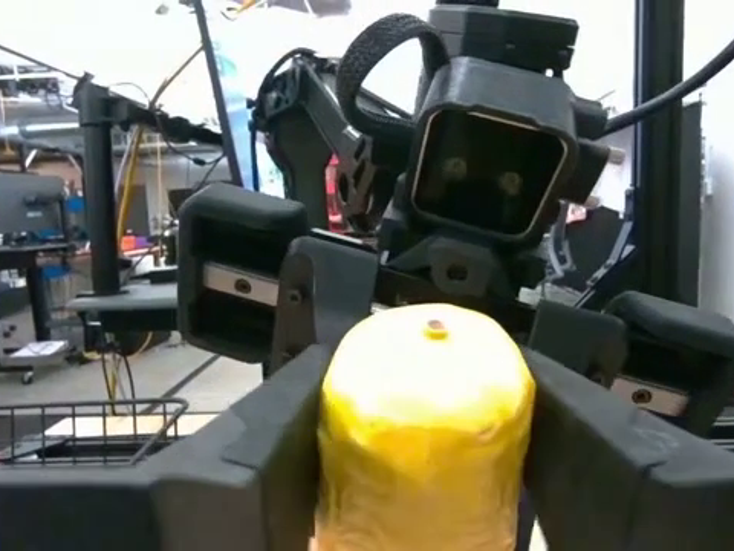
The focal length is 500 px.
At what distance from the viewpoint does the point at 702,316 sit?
0.520 ft

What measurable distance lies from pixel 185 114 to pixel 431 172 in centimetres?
113.3

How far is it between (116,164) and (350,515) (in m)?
1.16

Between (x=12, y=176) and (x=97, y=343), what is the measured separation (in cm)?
336.3

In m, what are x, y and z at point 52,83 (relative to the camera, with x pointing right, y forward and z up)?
(-3.003, 4.741, 1.835)

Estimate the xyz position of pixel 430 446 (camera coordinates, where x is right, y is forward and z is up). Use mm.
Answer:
(10, 74, -26)

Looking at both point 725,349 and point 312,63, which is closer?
point 725,349

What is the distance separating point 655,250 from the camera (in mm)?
487

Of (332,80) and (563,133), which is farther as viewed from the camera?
(332,80)

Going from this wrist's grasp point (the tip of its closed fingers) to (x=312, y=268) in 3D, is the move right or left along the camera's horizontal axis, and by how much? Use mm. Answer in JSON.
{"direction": "left", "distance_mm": 27}

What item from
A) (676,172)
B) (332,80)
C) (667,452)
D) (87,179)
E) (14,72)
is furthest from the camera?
(14,72)

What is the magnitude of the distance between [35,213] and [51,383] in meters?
1.25

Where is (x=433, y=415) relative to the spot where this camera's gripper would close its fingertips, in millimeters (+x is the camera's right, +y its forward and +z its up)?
(-1, -35, -1)

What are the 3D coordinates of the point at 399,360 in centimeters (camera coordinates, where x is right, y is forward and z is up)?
(0.5, 8.2, -1.4)

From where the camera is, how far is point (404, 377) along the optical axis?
79 millimetres

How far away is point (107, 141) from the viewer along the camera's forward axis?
94.4cm

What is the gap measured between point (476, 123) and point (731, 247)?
4.39 m

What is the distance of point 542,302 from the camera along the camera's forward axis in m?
0.14

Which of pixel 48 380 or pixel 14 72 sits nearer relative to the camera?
pixel 48 380

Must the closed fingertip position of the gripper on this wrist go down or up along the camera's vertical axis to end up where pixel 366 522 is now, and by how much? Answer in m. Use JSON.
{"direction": "down", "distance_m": 0.020}

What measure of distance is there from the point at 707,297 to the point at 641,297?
4372 millimetres

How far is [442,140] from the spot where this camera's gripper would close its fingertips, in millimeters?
79

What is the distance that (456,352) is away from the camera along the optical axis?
0.272ft

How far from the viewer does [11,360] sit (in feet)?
12.31

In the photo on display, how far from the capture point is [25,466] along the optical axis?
55.4 centimetres

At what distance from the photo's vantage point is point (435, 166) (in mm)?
161

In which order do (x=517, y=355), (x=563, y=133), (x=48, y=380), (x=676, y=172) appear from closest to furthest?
1. (x=517, y=355)
2. (x=563, y=133)
3. (x=676, y=172)
4. (x=48, y=380)
